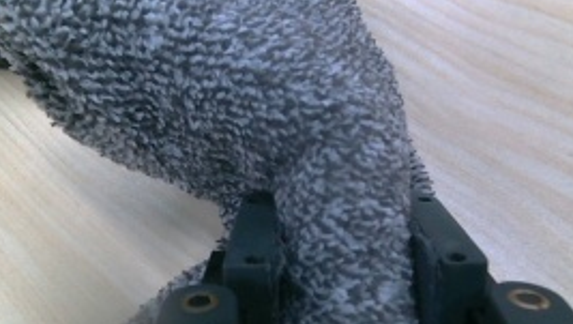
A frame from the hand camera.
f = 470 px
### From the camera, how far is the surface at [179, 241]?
about 12.5 centimeters

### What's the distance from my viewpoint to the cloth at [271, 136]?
about 8.4 centimeters

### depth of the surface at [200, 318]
about 6.3 centimeters

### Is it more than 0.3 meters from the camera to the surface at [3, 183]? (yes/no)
no

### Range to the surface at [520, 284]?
about 7.0 centimeters

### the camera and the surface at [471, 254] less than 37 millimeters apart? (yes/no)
no

